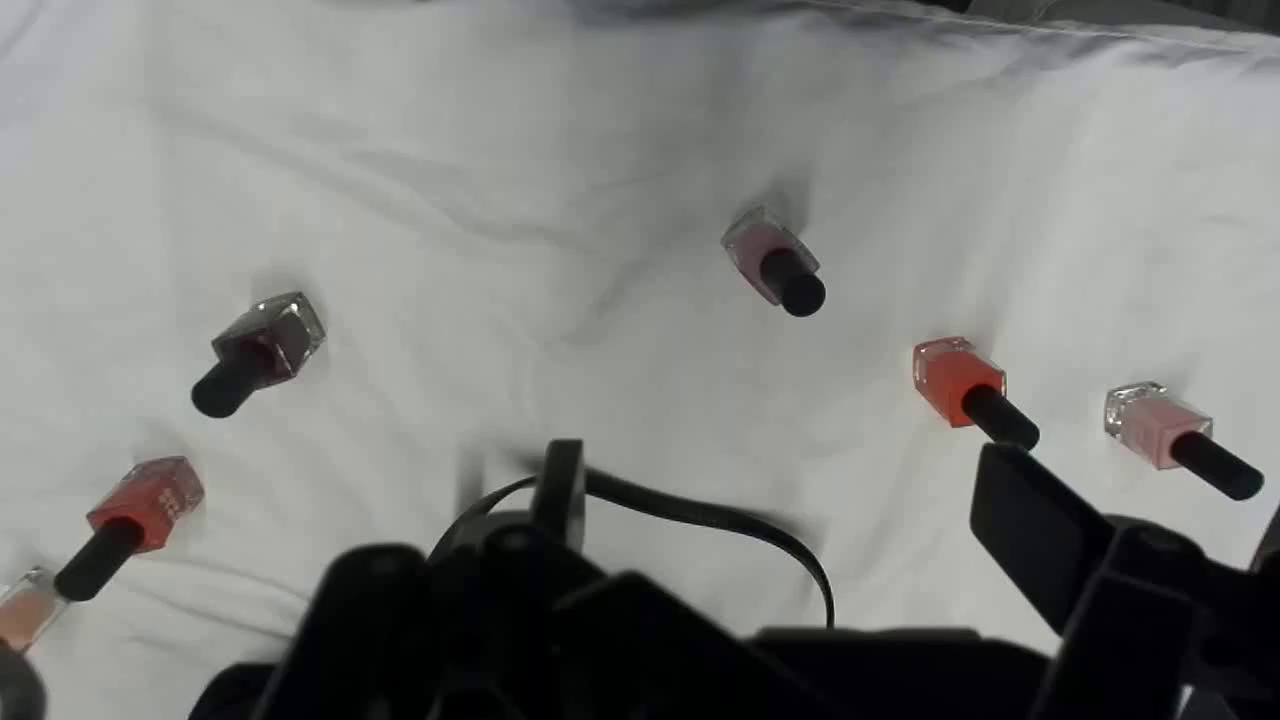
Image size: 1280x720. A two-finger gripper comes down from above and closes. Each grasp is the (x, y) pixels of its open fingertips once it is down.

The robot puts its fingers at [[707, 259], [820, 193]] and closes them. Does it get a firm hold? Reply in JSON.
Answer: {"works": false, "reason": "slips"}

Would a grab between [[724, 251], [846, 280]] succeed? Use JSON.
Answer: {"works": true}

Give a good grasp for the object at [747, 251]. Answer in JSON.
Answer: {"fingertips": [[721, 236], [838, 305]]}

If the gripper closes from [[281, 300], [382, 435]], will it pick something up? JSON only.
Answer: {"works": false, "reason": "misses"}

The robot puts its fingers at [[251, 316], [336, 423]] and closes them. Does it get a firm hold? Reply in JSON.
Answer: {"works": false, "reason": "slips"}

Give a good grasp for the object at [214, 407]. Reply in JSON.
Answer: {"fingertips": [[201, 324], [297, 398]]}

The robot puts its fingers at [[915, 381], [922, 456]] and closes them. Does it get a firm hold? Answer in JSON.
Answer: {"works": false, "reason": "misses"}

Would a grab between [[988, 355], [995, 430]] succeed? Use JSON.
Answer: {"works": true}

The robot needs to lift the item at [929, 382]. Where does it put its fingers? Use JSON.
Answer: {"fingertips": [[924, 435], [1030, 369]]}

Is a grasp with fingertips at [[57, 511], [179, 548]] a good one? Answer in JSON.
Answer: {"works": true}

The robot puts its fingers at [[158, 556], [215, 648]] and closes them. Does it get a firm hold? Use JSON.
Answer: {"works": false, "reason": "finger_hits_object"}

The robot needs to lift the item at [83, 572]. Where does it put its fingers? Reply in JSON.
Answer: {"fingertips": [[47, 509], [184, 566]]}

